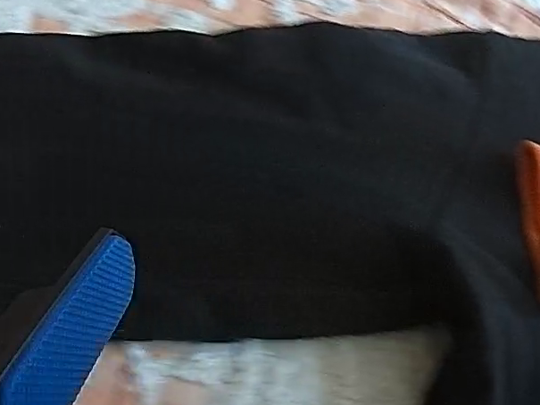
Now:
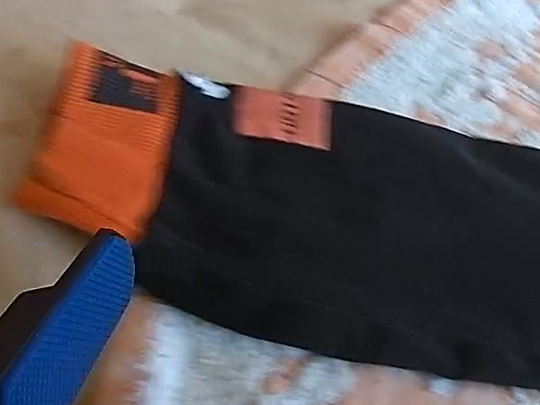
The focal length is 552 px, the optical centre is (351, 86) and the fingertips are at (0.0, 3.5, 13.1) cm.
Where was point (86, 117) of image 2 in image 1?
out of view
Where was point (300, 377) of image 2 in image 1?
out of view
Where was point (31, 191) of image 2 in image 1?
out of view
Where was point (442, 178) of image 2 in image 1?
[37, 93]
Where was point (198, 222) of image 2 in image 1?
out of view
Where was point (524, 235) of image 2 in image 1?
[139, 141]
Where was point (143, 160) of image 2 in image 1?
out of view
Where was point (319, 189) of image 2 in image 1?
out of view
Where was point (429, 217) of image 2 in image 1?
[14, 142]
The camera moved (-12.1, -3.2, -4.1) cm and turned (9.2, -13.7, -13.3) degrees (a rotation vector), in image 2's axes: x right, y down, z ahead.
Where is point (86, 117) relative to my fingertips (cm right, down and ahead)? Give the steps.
Same point in image 1: out of view, so can't triangulate
Depth: about 19.6 cm
Right of the camera: about -10.3 cm
Down from the camera: about 1.2 cm
Offset = (right, down, depth) - fingertips = (-10.3, 1.2, 19.6) - (0.0, 3.5, 13.1) = (-10.3, -2.3, 6.5) cm
Is that point where the fingertips would close? no
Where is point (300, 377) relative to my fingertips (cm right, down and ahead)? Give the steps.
Same point in image 1: out of view, so can't triangulate
Depth: about 17.4 cm
Right of the camera: about -1.8 cm
Down from the camera: about 10.3 cm
Offset = (right, down, depth) - fingertips = (-1.8, 10.3, 17.4) - (0.0, 3.5, 13.1) = (-1.8, 6.8, 4.3) cm
Is that point where the fingertips would close? no
